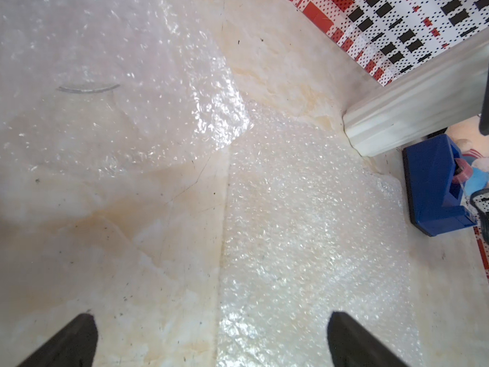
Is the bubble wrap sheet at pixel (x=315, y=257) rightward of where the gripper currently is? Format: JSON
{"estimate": true}
